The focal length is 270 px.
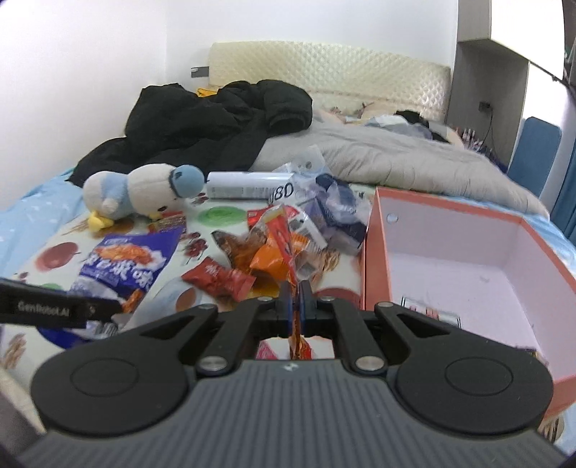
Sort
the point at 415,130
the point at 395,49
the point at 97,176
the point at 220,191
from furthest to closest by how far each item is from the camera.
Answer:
the point at 395,49, the point at 415,130, the point at 220,191, the point at 97,176

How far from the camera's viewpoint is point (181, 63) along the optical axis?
1.80 m

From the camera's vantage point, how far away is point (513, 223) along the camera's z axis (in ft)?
1.18

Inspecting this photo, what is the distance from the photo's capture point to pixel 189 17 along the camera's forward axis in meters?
1.58

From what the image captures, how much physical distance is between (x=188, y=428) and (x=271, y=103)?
32.34 inches

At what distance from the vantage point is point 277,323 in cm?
9.3

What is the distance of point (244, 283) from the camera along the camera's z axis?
0.31m

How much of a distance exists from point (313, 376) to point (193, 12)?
245.3cm

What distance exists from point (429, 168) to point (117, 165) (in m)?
0.88

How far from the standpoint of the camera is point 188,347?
6.5 cm

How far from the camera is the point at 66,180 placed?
645 mm

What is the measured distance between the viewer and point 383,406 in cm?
4.1

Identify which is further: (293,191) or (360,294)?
(293,191)

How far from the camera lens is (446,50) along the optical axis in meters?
1.43

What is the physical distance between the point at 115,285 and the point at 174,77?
229.0cm

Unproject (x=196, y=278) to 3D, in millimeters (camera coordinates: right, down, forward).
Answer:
(-135, 77, 354)

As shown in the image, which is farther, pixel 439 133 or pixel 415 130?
pixel 439 133

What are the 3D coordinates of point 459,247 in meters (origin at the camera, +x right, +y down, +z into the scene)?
(0.300, 0.042, 0.410)

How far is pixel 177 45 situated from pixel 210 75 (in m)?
0.49

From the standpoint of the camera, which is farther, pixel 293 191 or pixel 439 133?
pixel 439 133

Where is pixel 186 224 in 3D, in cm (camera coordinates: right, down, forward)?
(-20.3, 0.0, 48.7)

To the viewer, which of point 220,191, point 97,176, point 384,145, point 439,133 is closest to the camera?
point 97,176

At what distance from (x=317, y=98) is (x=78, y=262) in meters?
1.77
